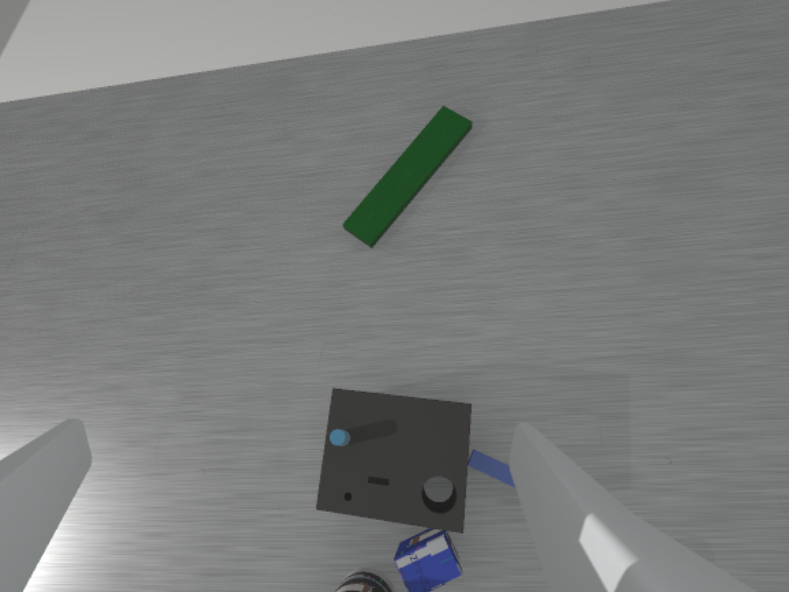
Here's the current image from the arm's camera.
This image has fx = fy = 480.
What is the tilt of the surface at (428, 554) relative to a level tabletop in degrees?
0
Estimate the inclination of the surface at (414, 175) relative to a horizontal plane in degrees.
1
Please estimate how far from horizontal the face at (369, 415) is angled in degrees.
0
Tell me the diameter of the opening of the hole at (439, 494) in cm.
2.2
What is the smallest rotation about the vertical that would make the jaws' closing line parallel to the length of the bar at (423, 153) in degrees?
51
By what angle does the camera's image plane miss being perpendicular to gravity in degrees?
18
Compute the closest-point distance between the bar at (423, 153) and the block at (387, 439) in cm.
13.7
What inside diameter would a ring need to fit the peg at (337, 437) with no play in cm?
1.0
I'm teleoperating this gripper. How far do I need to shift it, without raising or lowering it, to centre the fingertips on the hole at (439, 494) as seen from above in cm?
4.3
